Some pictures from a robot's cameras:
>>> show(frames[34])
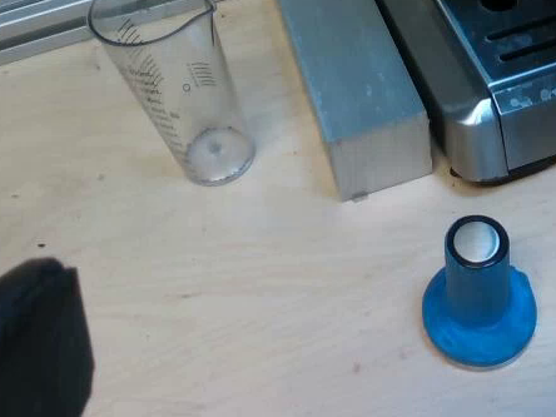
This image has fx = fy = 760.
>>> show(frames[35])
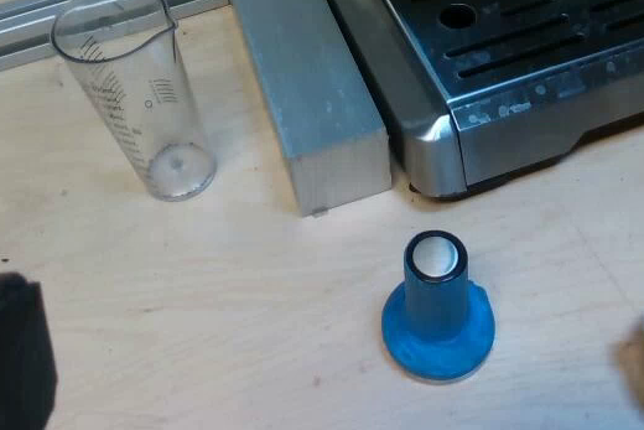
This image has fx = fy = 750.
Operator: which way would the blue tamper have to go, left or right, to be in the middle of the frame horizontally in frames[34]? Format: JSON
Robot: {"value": "left"}
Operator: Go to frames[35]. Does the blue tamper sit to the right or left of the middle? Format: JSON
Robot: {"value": "right"}
